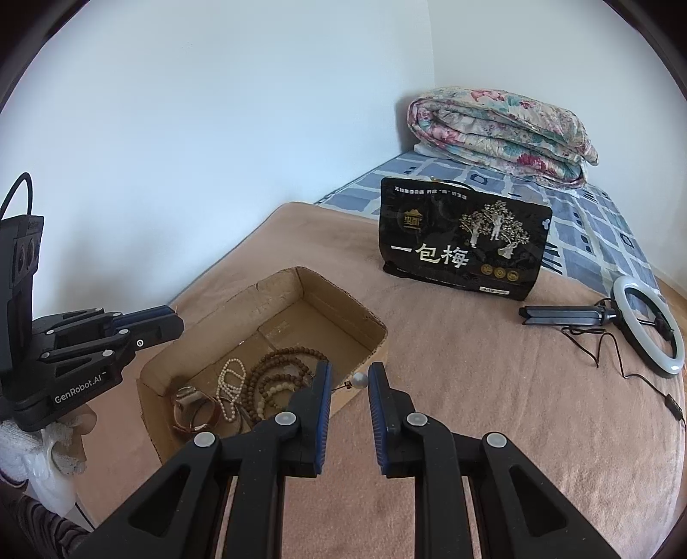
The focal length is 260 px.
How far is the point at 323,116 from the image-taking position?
56.1cm

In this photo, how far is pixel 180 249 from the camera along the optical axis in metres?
0.407

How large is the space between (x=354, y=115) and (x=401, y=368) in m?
0.723

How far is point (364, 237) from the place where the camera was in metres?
0.475

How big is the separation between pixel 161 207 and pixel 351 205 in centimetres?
42.7

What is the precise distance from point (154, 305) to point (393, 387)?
0.427m

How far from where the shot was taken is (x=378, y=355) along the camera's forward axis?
9.76 inches

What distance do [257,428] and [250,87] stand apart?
56.8 centimetres

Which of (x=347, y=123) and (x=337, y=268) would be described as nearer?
(x=337, y=268)

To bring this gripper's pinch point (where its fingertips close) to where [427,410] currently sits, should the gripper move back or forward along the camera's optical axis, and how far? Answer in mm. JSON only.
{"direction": "forward", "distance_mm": 120}

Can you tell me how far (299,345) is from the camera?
31.7cm

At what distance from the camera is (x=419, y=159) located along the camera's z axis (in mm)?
877

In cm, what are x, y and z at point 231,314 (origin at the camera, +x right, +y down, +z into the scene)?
(-14.3, 1.9, 31.0)

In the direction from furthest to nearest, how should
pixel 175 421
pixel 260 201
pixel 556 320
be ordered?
pixel 260 201, pixel 556 320, pixel 175 421

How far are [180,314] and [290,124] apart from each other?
0.463 m

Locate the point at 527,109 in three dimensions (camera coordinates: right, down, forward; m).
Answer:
(0.608, -0.630, 0.549)

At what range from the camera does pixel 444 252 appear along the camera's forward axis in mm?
346

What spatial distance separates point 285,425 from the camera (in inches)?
2.94

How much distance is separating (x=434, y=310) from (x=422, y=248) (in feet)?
0.285

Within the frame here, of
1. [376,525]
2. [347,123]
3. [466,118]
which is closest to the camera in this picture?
[376,525]

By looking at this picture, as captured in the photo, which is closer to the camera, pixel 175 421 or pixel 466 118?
pixel 175 421

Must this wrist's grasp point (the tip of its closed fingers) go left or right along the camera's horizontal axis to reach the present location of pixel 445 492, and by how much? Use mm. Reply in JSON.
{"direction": "right", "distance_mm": 23}

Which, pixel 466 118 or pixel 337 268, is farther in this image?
pixel 466 118

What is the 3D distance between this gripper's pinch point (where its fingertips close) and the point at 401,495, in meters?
0.164

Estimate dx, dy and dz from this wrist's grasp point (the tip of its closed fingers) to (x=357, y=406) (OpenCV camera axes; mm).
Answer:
(11, 77, 134)

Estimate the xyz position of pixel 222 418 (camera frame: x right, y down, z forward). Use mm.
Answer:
(-138, 134, 251)

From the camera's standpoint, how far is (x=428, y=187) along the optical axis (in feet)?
1.004
